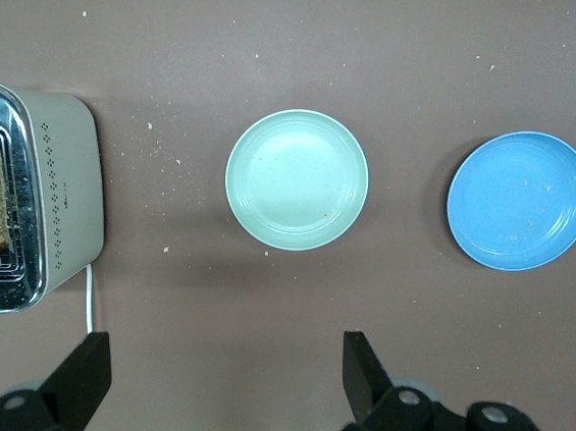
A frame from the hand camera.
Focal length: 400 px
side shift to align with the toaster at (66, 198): Left by 0.211 metres.
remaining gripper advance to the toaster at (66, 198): 0.305 metres.
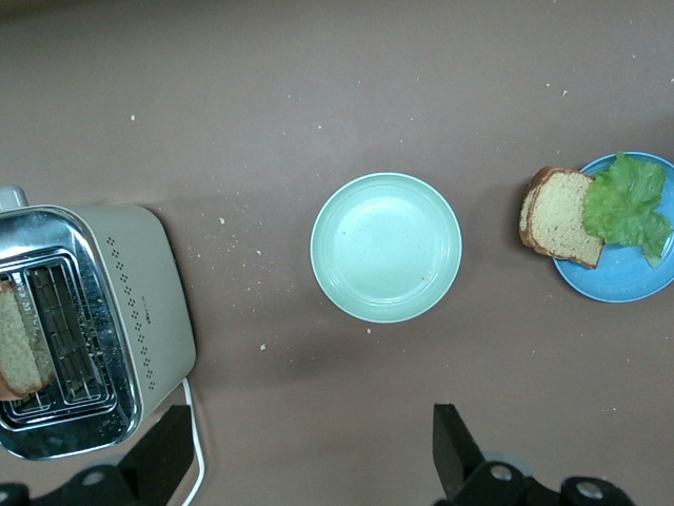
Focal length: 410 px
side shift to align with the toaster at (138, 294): Left by 0.206 metres.
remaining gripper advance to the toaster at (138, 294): 0.271 metres.
